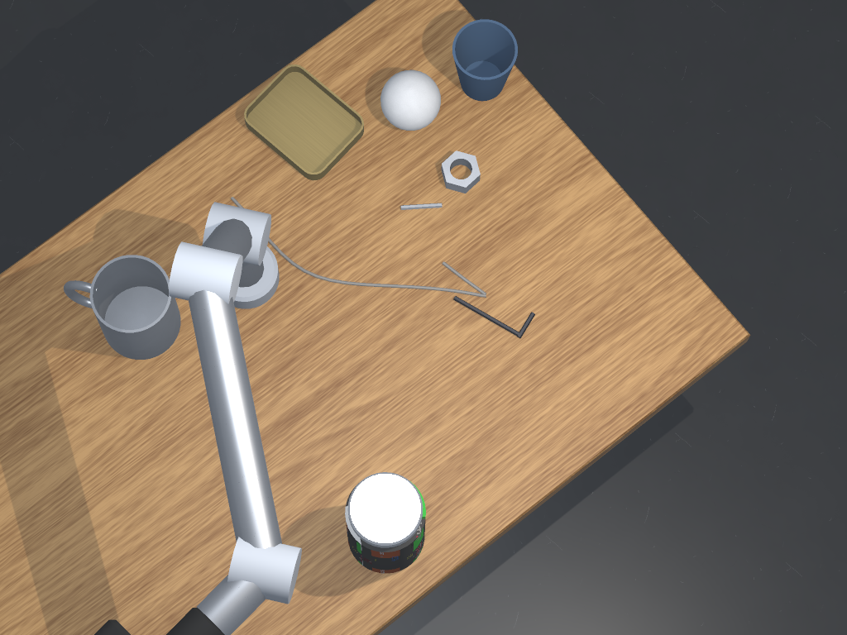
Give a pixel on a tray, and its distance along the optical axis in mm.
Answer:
(303,121), 2585 mm

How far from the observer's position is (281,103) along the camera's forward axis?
2591 millimetres

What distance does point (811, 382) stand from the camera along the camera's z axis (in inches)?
127.40

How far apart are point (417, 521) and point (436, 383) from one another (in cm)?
23.2

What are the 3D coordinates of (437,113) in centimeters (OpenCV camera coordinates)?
(1.5, -22.4, 255.7)

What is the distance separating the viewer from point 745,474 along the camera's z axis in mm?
3198

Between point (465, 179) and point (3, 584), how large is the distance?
2.164ft

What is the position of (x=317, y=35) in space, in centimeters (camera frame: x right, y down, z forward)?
(-15.5, -41.1, 337.8)

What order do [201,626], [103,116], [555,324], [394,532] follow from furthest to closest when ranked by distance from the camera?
[103,116]
[555,324]
[394,532]
[201,626]

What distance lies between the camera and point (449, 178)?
255.0 centimetres

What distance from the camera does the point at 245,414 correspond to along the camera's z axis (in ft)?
7.23

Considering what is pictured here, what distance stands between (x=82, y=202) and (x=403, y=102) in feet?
2.96

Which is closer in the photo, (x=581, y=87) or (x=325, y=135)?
(x=325, y=135)

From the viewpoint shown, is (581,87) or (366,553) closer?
(366,553)

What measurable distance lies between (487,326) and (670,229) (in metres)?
0.83

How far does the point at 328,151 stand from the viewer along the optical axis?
2.58 m

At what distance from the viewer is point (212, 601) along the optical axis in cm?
217.0

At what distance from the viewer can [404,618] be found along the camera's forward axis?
123.48 inches
